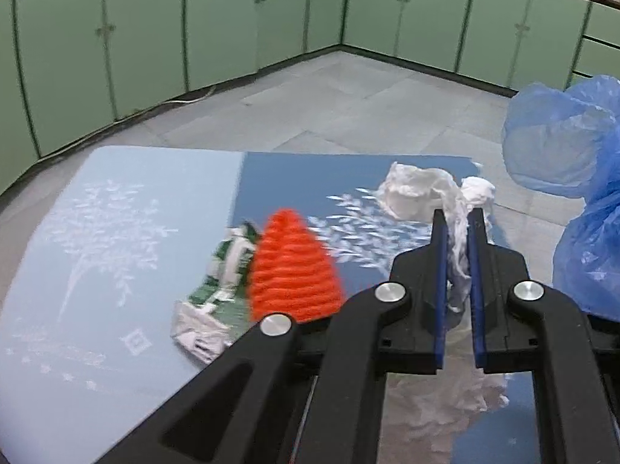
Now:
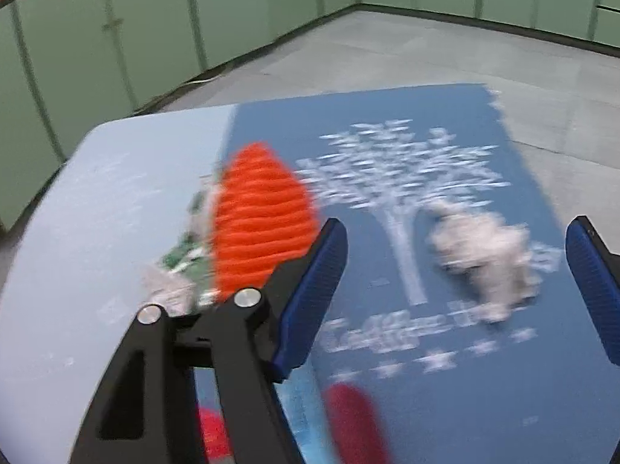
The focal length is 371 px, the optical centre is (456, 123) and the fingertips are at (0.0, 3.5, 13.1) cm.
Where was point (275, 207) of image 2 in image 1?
[309, 269]
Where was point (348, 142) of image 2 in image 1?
[352, 205]
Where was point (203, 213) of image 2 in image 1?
[229, 261]
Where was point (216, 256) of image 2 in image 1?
[251, 304]
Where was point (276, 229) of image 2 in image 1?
[309, 287]
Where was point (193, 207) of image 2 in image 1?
[217, 254]
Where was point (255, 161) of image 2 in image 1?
[289, 227]
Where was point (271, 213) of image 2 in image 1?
[305, 273]
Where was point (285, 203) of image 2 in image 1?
[316, 265]
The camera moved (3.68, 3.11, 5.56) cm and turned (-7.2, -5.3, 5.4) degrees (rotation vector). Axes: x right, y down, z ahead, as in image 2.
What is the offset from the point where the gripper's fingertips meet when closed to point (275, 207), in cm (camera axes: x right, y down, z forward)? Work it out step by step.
In image 1: (309, 269)
Lens distortion: noticeable, but triangulation still works here
Corrected for the turn = (309, 269) rotated by (7.2, 5.3, -5.4) degrees = (364, 225)
Shift in x = 364 - 275 = 89 px
Pixels from centre = 364 - 456 = -92 px
Depth = (focal length * move right - pixels from centre * move ahead) / shift = (371 * 3.68 - (-92) * 5.56) / 89 = (1365.28 - (-511.52)) / 89 = 1876.8 / 89 = 21.1 cm
Right of the camera ~ -11.5 cm
Down from the camera ~ 5.3 cm
From the fingertips = (right, down, depth) - fingertips = (-11.5, 5.3, 21.1) - (0.0, 3.5, 13.1) = (-11.5, 1.8, 8.0) cm
Between the fingers? no
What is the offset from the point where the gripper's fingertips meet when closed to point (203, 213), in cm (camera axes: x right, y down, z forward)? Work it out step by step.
In image 1: (229, 261)
Lens distortion: too large to triangulate
Depth by eye ~ 22.9 cm
Right of the camera ~ -19.3 cm
Down from the camera ~ 6.9 cm
From the fingertips = (right, down, depth) - fingertips = (-19.3, 6.9, 22.9) - (0.0, 3.5, 13.1) = (-19.3, 3.4, 9.8) cm
Between the fingers? no
